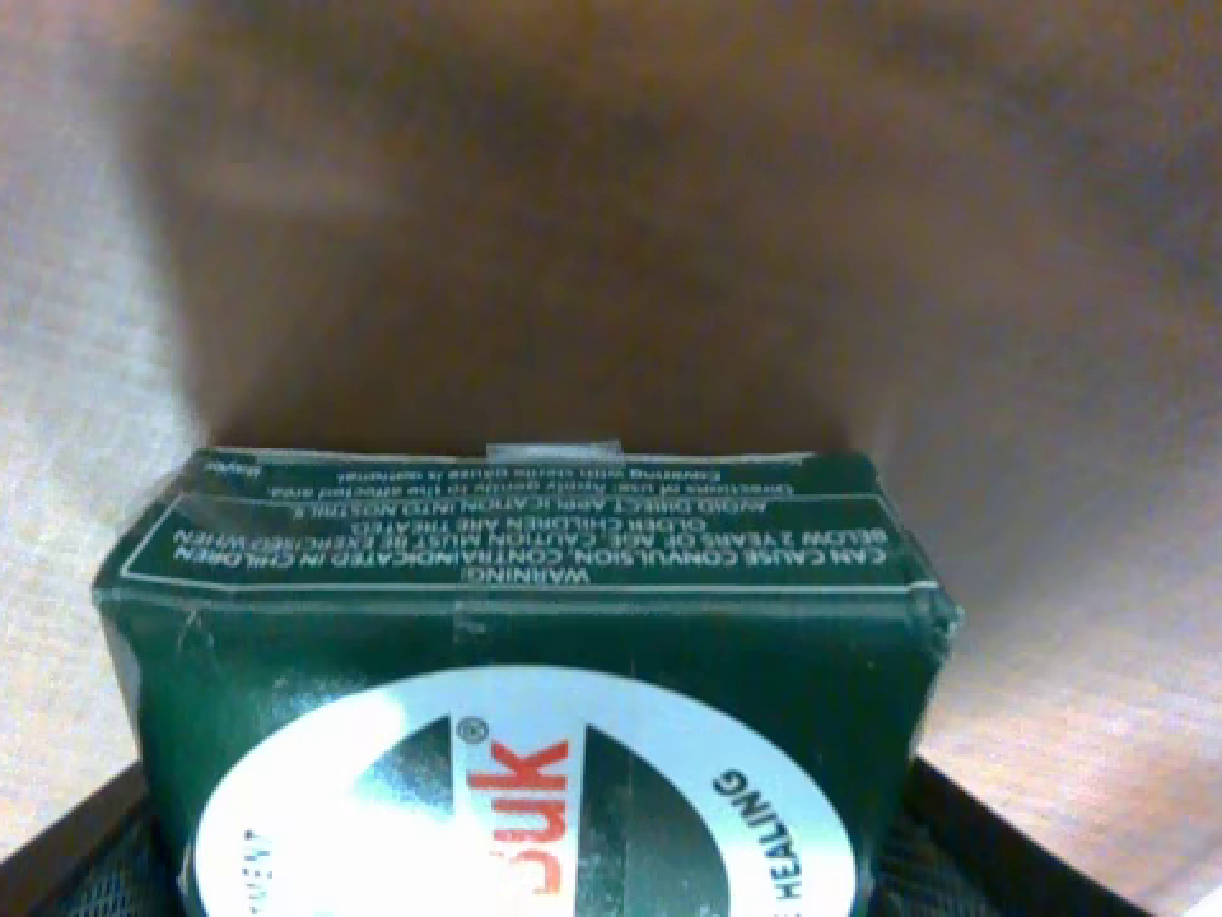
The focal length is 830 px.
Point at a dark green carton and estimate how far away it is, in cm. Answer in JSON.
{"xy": [528, 686], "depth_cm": 5.7}
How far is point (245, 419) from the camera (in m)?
0.08
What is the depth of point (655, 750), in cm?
5.9
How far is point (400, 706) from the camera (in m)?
0.06
